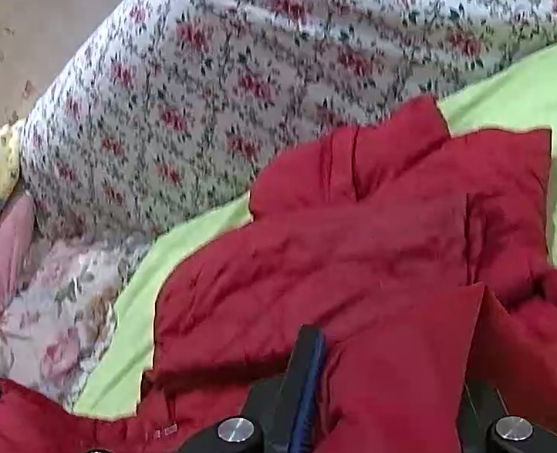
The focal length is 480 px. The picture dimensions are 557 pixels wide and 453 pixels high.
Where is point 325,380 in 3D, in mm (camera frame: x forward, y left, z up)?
(103, -10, -35)

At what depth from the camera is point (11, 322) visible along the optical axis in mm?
758

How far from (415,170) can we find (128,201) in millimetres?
597

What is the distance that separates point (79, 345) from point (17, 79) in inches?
29.26

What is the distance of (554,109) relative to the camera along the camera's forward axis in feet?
1.402

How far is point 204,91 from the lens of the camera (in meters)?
0.677

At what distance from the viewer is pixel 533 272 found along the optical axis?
28.0 cm

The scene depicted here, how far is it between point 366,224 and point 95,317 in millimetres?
597

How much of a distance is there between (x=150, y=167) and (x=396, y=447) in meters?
0.763

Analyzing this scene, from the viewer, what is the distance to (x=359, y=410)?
90 millimetres

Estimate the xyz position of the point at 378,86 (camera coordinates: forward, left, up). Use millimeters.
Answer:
(610, -131, 189)

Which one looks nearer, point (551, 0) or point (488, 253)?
point (488, 253)

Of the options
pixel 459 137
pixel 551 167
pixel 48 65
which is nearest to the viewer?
pixel 551 167

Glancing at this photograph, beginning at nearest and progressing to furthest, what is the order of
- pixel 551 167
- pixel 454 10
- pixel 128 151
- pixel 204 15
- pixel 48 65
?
pixel 551 167 < pixel 454 10 < pixel 204 15 < pixel 128 151 < pixel 48 65

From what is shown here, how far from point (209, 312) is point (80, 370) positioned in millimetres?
425

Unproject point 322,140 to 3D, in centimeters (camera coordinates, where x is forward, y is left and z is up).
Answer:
(57.7, -5.3, 10.5)

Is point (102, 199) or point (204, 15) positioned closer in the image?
point (204, 15)

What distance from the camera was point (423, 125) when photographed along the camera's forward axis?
499 millimetres

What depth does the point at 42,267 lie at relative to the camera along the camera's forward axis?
87.0cm

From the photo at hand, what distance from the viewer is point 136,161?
2.588ft

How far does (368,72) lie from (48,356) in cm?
68.6

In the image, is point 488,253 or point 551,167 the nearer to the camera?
point 488,253

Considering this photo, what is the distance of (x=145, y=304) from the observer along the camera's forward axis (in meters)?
0.749
